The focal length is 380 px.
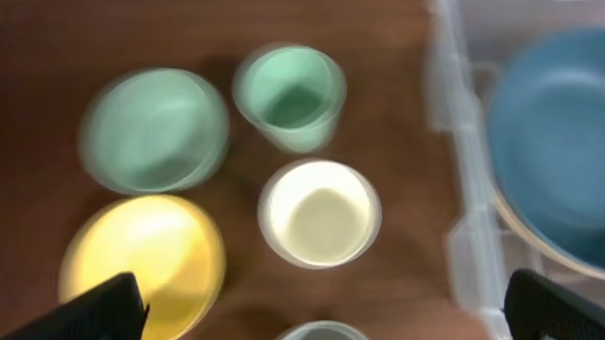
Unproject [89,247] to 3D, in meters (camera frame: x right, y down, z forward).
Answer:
(-0.177, 0.065, 0.330)

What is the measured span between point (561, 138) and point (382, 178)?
16.7 centimetres

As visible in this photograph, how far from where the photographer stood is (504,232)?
33.4 centimetres

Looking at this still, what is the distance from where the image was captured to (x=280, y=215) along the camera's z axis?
29.5cm

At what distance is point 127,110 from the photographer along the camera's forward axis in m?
0.386

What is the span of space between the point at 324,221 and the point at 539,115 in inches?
8.73

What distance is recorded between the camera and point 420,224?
1.156 ft

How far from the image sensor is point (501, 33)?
328 millimetres

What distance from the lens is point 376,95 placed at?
39.7cm

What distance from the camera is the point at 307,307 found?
1.123ft

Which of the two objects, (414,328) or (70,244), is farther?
(70,244)

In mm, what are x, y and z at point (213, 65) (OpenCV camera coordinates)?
(-98, -118, 429)

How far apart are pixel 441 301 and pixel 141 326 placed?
292 millimetres

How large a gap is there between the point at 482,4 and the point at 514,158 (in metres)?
0.135

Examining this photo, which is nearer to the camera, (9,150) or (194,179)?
(194,179)

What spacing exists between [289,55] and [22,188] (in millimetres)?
309

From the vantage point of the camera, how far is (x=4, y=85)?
44.9 centimetres

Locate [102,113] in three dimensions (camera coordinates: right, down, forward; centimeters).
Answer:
(-18.8, -5.4, 37.0)

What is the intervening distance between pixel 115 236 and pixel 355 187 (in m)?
0.217

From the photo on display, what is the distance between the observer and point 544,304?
0.255 ft

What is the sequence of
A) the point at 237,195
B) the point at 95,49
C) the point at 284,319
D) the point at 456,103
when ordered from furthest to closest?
the point at 95,49
the point at 237,195
the point at 284,319
the point at 456,103

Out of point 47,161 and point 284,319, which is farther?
point 47,161

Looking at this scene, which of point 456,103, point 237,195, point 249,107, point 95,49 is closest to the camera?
point 456,103
